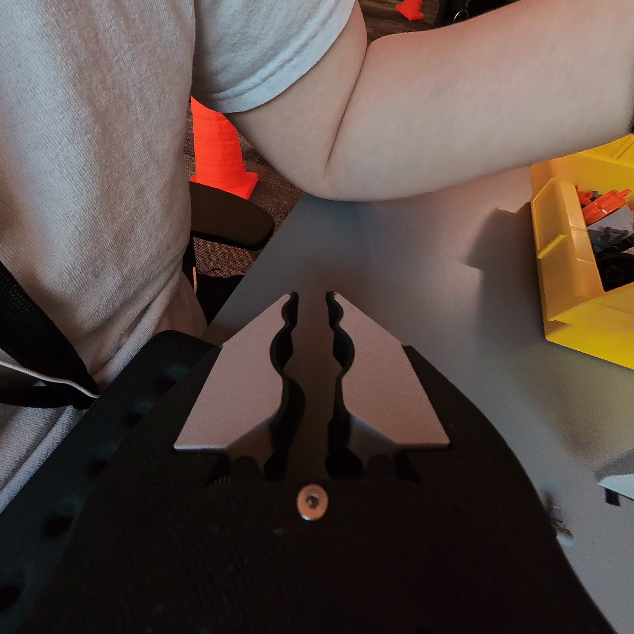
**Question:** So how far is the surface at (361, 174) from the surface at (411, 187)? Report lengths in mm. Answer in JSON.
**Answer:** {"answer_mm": 39}

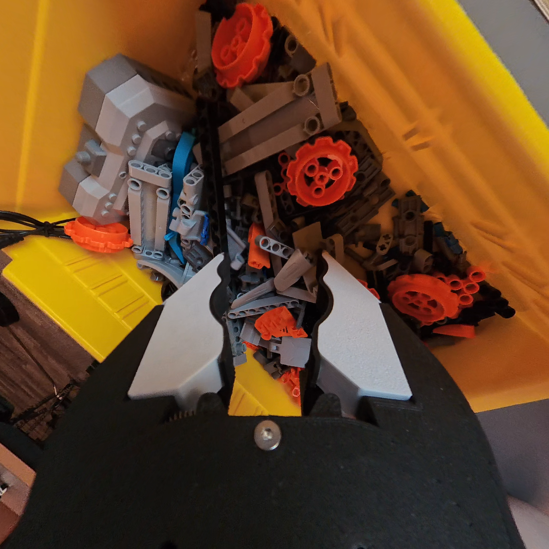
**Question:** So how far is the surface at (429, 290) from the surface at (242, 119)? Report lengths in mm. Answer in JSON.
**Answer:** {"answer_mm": 145}

